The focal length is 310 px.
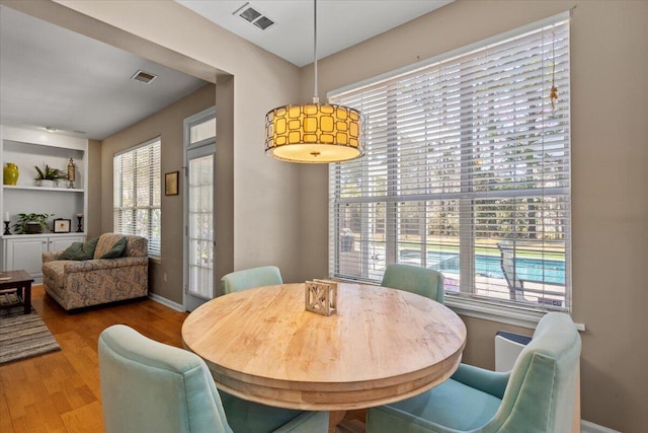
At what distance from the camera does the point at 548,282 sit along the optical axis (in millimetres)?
1909

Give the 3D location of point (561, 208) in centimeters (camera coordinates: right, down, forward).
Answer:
(141, -5, 186)

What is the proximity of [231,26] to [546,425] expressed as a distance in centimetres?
300

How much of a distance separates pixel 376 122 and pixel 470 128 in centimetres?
78

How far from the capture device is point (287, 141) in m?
1.50

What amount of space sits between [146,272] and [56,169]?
136 inches

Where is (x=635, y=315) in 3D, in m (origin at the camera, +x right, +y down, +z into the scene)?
(1.63, 0.52, 1.64)

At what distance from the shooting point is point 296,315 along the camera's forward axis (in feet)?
4.85

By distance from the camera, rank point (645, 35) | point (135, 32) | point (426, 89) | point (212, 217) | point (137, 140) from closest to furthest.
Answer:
point (645, 35) → point (135, 32) → point (426, 89) → point (212, 217) → point (137, 140)

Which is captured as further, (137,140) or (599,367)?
(137,140)

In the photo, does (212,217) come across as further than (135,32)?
Yes

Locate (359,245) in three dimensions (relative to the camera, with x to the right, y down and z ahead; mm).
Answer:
(324, 265, 2824)

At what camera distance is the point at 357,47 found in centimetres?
281

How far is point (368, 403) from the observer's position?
37.0 inches

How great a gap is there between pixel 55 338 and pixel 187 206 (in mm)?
1874

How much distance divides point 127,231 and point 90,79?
8.99ft

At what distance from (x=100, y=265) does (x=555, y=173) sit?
194 inches

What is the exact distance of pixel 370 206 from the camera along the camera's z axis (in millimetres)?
2764

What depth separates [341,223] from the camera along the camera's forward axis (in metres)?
2.97

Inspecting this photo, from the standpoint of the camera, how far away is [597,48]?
68.8 inches

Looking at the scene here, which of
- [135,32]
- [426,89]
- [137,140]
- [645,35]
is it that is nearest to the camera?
[645,35]

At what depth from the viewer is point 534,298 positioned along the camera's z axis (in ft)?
6.41

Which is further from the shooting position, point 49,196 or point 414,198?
point 49,196
